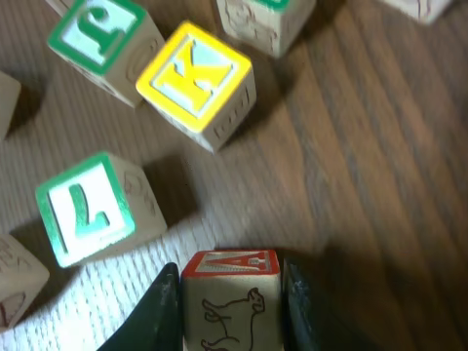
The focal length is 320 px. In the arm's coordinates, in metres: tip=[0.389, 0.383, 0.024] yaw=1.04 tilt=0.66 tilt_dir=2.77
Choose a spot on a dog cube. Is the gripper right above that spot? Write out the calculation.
Dog cube: pixel (230, 278)
Spot straight below the gripper: (223, 290)
Gap right in the image: about 0.003 m
Gap up in the image: about 0.004 m
Image right, in the arm's axes = (cos(yaw), sin(yaw)) = (cos(1.04), sin(1.04)) = (0.506, 0.862)
Image up, in the arm's axes = (-sin(yaw), cos(yaw)) = (-0.862, 0.506)
Move = gap right * image right + gap up * image up = 0.003 * (0.506, 0.862) + 0.004 * (-0.862, 0.506) = (-0.002, 0.005) m
New position = tip + move = (0.389, 0.383) + (-0.002, 0.005) = (0.387, 0.388) m
Distance to move = sqrt((-0.002)^2 + 0.005^2) = 0.005 m
Lined up (within 0.02 m)? 0.005 < 0.02, so yes
